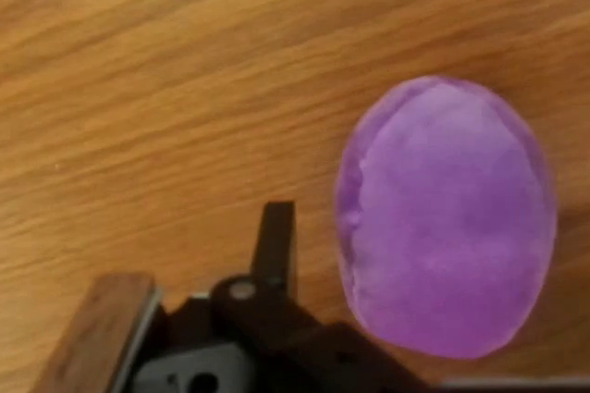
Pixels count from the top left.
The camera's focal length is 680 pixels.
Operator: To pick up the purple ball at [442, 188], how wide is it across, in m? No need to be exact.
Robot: In reality, the purple ball at [442, 188] is 0.05m wide.
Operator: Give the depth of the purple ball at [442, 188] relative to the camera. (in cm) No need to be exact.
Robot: The camera sees the purple ball at [442, 188] at a depth of 15cm.
